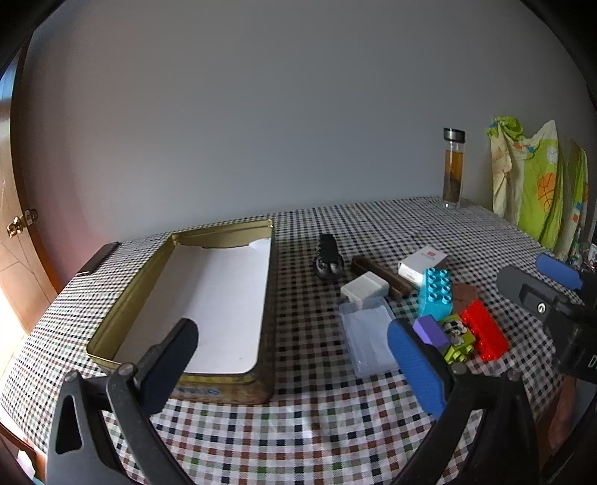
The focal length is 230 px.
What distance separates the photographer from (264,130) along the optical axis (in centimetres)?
45.6

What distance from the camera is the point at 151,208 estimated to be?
1.679ft

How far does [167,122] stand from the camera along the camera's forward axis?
0.41 metres

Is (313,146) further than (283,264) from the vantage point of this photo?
Yes

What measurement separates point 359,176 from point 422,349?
1.715 feet

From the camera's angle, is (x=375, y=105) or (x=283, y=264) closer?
(x=283, y=264)

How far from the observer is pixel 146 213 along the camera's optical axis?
51.7 centimetres

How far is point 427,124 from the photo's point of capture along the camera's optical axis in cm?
46.1

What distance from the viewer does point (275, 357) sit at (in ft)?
0.66

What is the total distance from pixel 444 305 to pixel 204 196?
529mm

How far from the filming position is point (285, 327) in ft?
0.77

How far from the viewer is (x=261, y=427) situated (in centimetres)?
13.9

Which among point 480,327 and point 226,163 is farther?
point 226,163

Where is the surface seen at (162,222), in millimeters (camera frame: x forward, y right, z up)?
(534, -345, 85)

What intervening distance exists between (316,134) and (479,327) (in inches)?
19.03

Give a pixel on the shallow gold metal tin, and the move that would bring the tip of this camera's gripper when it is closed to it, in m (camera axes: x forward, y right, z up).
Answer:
(261, 388), offset (0.017, -0.023, -0.065)

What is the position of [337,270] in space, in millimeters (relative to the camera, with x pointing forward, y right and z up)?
(266, 54, -19)

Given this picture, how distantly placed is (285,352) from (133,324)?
0.20 meters
